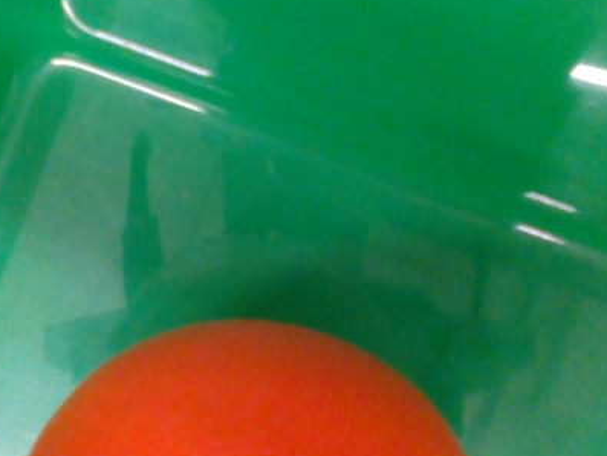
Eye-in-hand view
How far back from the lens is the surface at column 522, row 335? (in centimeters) Somewhere near 18.5 centimeters.
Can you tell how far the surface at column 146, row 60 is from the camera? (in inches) 7.1 inches from the camera.
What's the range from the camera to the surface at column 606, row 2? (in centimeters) It's 18.0 centimeters away.
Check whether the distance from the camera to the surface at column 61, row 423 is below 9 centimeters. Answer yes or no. No
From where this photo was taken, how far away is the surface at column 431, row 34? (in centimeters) 18.0 centimeters.
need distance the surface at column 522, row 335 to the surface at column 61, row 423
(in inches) I get 3.6 inches.
